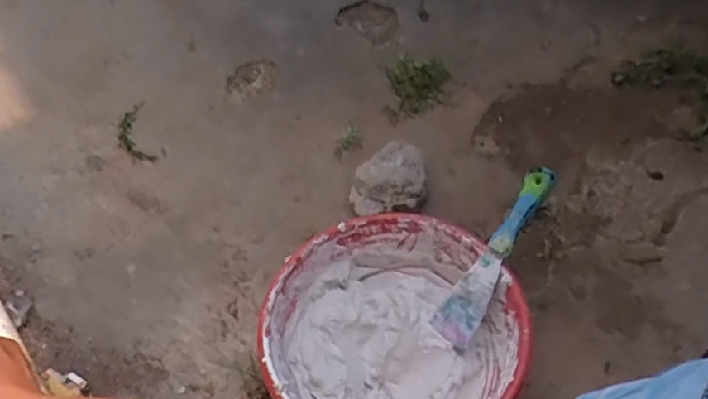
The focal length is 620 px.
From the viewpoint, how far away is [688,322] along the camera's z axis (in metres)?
0.700

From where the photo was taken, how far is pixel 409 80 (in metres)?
0.955

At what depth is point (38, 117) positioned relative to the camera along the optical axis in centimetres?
95.3

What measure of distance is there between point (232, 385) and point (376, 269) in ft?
0.670

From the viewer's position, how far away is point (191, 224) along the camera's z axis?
0.816m

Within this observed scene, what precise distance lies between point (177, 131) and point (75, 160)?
14.8 cm

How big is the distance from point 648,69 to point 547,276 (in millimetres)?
425

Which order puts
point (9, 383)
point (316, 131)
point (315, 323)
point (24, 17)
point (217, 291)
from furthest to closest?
1. point (24, 17)
2. point (316, 131)
3. point (217, 291)
4. point (315, 323)
5. point (9, 383)

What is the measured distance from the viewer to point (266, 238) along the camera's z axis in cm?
79.2

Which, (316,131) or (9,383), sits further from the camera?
(316,131)

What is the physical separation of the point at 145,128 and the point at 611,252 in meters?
0.666

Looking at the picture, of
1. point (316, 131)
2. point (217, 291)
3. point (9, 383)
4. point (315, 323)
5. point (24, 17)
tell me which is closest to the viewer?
point (9, 383)

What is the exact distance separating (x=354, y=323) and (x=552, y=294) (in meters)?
0.242

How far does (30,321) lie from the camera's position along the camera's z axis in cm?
72.7

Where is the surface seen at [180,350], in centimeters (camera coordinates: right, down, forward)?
(-19.5, 17.0, 69.9)

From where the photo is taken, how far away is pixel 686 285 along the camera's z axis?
0.729 metres

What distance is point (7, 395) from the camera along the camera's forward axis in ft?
1.329

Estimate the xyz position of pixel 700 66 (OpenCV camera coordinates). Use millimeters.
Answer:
(531, -203, 949)

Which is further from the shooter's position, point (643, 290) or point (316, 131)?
point (316, 131)

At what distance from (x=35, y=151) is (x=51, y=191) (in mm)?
92

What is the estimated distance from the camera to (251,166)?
86.8 centimetres

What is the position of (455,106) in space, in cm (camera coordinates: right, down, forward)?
(15.1, -13.8, 92.3)

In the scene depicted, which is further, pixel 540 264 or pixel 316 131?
pixel 316 131
